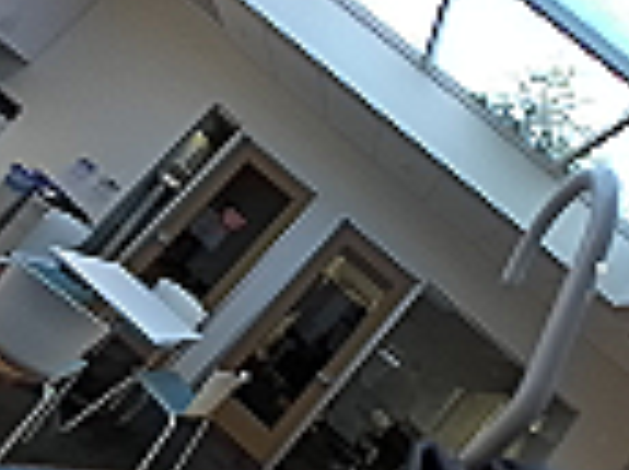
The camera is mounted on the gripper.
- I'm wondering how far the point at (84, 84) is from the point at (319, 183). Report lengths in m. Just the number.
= 2.756
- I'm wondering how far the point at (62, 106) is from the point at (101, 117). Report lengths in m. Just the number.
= 0.423
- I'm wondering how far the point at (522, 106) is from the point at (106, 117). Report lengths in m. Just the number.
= 4.210
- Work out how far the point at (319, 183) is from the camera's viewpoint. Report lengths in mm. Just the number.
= 5192
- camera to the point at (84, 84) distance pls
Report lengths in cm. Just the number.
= 559.6
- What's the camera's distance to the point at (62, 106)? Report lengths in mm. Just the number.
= 5549
